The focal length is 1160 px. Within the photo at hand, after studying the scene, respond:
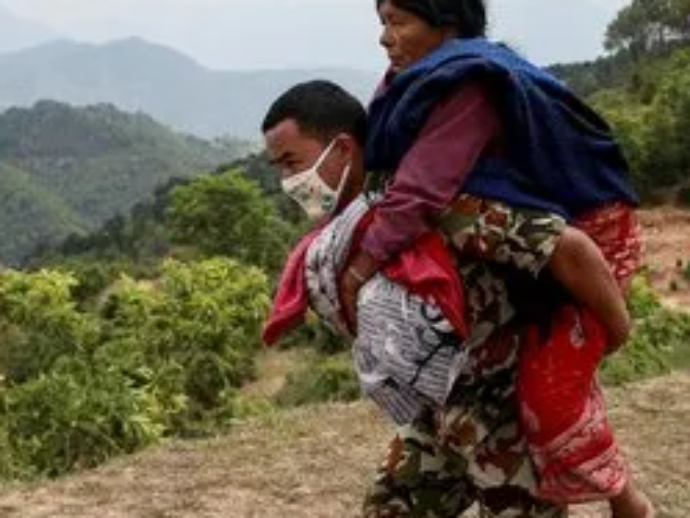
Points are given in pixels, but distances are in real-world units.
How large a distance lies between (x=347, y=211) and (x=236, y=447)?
3510 millimetres

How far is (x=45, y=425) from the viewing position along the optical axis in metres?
9.05

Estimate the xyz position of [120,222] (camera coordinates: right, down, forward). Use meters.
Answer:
(-13.49, -2.16, 69.82)

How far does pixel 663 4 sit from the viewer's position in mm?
57238

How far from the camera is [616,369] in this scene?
9.26 meters

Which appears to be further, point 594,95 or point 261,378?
point 594,95

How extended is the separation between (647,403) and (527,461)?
13.6ft

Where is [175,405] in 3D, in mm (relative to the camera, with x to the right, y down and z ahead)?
(-1936, 1684, 13302)

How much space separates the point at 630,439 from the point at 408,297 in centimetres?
365

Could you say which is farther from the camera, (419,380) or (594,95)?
(594,95)

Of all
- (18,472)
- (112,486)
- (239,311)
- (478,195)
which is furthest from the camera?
(239,311)

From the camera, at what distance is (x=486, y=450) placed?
241 centimetres

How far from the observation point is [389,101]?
2270 millimetres

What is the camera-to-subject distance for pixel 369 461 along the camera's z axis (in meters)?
5.27

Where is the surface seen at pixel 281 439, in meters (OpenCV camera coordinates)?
(-0.32, 0.90, 5.81)

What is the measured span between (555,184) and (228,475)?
3.20m

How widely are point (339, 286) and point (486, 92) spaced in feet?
1.64

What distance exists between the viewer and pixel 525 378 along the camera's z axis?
2.32 meters

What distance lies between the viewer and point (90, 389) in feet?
30.3

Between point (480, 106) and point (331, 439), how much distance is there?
3.78 metres

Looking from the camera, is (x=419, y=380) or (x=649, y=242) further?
(x=649, y=242)

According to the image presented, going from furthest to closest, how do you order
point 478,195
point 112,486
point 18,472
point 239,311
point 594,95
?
1. point 594,95
2. point 239,311
3. point 18,472
4. point 112,486
5. point 478,195

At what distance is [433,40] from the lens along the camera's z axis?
2285mm
